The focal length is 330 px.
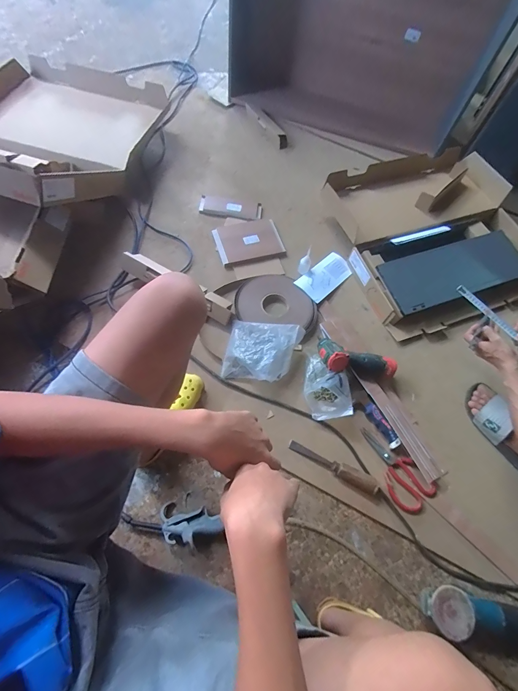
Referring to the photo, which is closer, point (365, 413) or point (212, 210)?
point (365, 413)

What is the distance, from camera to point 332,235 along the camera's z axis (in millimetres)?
1141

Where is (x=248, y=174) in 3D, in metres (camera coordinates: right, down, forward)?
(-0.039, -0.621, 1.199)

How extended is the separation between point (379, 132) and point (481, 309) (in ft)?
3.30

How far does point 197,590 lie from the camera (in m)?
0.45

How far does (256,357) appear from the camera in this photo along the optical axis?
0.87 m

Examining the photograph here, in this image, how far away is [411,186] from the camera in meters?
1.15

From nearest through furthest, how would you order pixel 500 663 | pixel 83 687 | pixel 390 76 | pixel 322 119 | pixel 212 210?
pixel 83 687 < pixel 500 663 < pixel 212 210 < pixel 390 76 < pixel 322 119

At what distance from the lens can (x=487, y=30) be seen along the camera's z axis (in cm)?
111.7

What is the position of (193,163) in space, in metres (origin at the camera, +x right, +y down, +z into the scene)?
(-0.241, -0.674, 1.220)

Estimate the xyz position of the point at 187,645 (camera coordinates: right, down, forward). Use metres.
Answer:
(-0.074, 0.312, 0.342)

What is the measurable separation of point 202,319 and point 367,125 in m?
1.48

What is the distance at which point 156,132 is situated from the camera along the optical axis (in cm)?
130.3

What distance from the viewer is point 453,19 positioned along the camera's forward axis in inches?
45.21

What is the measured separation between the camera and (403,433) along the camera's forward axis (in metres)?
0.84

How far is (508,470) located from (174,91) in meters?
1.83

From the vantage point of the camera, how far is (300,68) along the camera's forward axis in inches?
53.21

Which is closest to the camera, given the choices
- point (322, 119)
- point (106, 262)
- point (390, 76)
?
point (106, 262)

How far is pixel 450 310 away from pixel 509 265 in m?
0.26

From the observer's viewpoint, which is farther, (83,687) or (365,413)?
(365,413)

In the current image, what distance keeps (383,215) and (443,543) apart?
94.9 cm

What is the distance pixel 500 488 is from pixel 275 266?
861 mm
